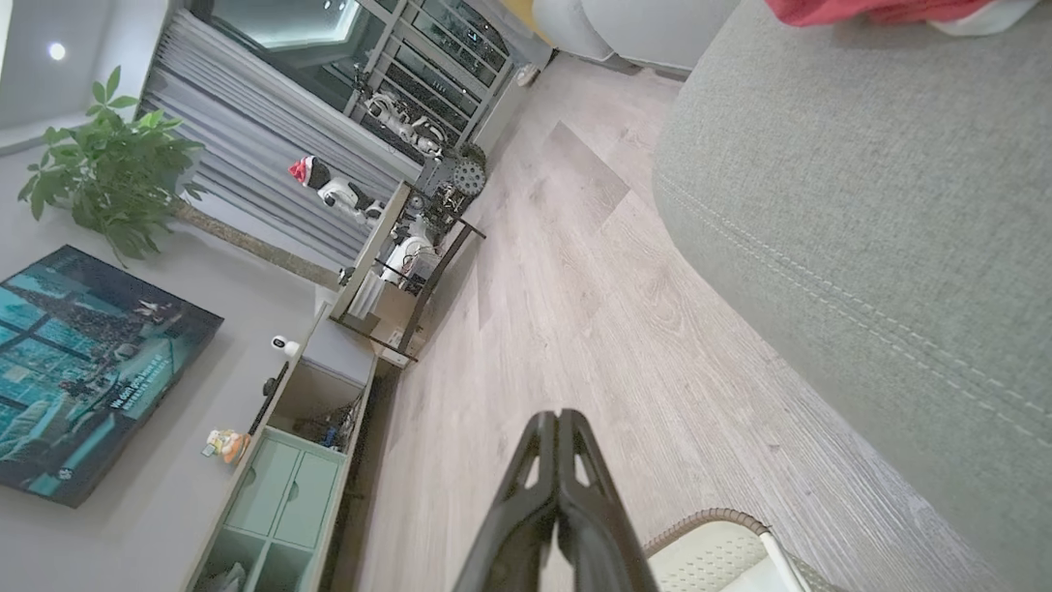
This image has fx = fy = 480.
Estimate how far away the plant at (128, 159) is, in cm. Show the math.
Physical span ≈ 75.0 cm
Endpoints: (75, 222), (166, 116)
Apparent span = √((166 − 75)² + (222 − 116)²) = 140 px
Distance from the camera = focal length × physical span / apparent span = 480 × 75.0 / 140 = 257.1 cm
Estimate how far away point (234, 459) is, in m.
1.951
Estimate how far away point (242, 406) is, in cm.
224.5
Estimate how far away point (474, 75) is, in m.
3.393
